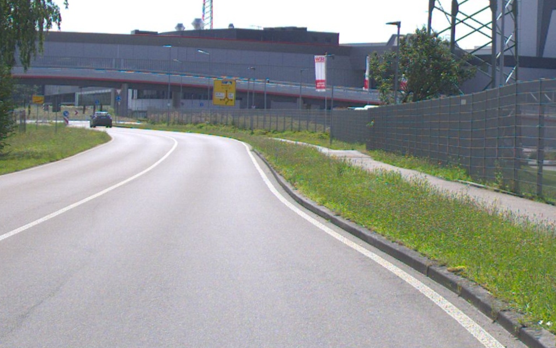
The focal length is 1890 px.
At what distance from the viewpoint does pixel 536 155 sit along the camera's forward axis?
3519cm

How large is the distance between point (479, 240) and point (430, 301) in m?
4.00

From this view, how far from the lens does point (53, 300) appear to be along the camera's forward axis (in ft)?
51.5

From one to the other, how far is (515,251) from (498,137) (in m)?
22.3

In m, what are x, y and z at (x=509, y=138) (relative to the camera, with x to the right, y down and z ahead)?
(4.79, -0.73, 38.90)

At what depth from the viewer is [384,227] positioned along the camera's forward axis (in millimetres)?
23404

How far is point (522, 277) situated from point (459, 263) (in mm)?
1707

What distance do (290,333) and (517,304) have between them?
195 cm

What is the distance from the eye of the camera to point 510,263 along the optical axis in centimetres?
1698

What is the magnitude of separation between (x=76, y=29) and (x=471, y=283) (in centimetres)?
5861

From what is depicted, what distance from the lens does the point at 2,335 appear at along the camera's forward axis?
518 inches

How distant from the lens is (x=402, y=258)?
65.4 feet

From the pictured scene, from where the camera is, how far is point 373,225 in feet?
79.4

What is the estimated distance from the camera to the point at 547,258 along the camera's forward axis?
1720 cm

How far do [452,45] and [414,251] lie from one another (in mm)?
60451

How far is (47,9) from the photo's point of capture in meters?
71.1

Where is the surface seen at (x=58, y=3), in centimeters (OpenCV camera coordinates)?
(-819, -634, 7069)

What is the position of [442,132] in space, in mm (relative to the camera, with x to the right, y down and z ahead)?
(4736, -1193, 54387)
